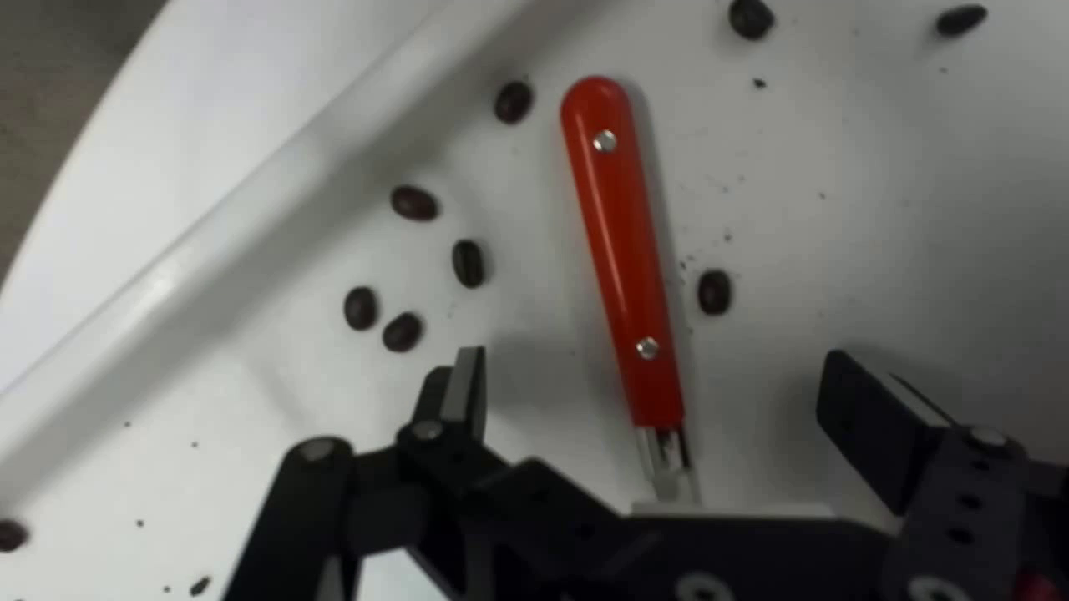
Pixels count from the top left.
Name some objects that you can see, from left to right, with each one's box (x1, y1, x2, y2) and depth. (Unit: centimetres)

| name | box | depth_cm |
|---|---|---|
| white plastic tray | [0, 0, 1069, 599] | 15.4 |
| dark brown bean | [343, 286, 378, 331] | 16.1 |
| dark brown bean | [383, 312, 423, 352] | 16.1 |
| dark brown bean | [391, 184, 438, 221] | 15.7 |
| dark brown bean | [452, 240, 484, 289] | 15.7 |
| dark brown bean | [494, 81, 534, 124] | 15.3 |
| red handled knife | [560, 77, 697, 501] | 14.5 |
| dark brown bean | [697, 270, 732, 315] | 15.7 |

